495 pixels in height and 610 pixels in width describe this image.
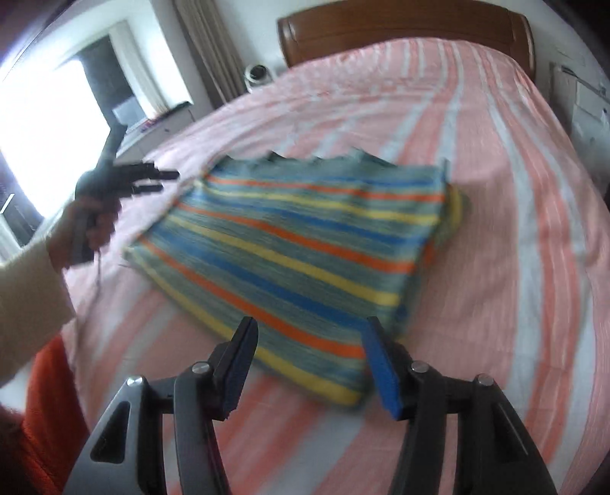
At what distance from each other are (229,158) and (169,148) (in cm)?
52.5

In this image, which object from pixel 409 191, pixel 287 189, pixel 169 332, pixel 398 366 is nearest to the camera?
pixel 398 366

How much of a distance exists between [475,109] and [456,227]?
1.469 feet

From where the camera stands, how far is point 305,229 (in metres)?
0.215

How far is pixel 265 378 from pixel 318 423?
1.87 inches

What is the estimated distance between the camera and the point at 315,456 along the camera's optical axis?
0.102 m

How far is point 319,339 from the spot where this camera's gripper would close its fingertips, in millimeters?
24

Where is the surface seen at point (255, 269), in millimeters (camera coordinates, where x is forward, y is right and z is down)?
(200, -46, 7)

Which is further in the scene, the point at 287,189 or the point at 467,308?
the point at 287,189

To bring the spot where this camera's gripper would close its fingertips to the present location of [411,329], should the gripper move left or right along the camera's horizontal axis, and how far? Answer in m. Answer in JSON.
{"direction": "right", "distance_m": 0.067}

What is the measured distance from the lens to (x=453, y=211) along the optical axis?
0.610 feet

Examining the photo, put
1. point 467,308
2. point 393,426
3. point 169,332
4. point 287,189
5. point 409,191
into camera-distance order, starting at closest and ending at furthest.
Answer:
1. point 393,426
2. point 467,308
3. point 169,332
4. point 409,191
5. point 287,189

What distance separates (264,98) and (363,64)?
1.980 feet

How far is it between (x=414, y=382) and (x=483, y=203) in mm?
205

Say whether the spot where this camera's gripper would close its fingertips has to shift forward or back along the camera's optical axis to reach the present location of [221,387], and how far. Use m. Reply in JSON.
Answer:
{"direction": "back", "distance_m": 0.063}

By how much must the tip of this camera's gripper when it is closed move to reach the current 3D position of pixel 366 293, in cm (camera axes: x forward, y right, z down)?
(3.0, 4.0, -1.3)

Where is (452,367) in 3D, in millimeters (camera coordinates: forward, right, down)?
(117, 91, 67)

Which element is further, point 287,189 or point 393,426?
point 287,189

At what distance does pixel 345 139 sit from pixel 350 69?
101.8 centimetres

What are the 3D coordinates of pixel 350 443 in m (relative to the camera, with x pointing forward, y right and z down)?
(0.104, 0.025, 0.106)

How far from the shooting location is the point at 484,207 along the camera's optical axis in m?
0.178

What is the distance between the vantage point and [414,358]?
0.129m

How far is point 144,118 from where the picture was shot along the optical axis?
1.983m

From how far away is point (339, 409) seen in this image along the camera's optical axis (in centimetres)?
11.8

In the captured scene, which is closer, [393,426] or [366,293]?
[393,426]

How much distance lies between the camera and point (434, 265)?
0.537ft

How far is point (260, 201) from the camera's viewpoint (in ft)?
0.884
